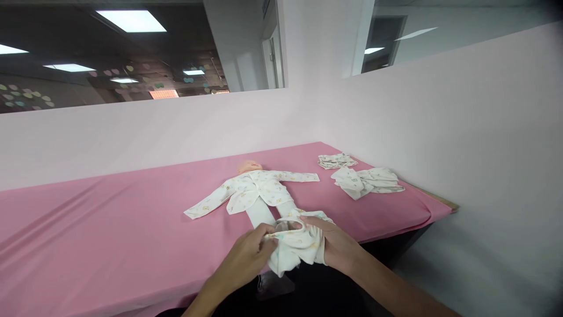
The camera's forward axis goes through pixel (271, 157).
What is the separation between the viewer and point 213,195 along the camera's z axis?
511 mm

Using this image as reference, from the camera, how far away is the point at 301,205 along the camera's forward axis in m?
0.46

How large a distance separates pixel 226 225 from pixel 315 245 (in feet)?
0.91

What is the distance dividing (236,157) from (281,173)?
412 millimetres

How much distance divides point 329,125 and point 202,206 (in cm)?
96.6

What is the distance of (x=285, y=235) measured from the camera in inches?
10.43

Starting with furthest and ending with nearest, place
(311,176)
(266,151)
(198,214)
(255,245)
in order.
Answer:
1. (266,151)
2. (311,176)
3. (198,214)
4. (255,245)

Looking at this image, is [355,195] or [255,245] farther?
[355,195]

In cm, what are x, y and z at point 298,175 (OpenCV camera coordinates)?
(11.0, 9.8, 58.0)

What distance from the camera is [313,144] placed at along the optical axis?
98.8 cm

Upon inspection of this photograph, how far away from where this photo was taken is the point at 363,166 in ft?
2.18

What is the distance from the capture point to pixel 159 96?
7854 millimetres

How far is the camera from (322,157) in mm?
710

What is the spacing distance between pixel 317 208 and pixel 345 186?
0.535 feet

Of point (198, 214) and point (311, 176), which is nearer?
point (198, 214)

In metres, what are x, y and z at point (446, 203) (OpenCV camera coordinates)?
(0.539, 0.185, 0.436)

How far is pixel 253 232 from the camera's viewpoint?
259 mm

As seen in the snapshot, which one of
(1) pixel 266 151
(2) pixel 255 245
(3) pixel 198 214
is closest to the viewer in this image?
(2) pixel 255 245

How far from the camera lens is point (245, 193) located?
45.0cm

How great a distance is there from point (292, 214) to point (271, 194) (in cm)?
11.7

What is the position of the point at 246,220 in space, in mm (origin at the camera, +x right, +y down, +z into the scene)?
(-76, 247, 421)

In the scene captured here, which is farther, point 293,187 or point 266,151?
point 266,151

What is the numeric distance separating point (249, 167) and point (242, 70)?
1986mm
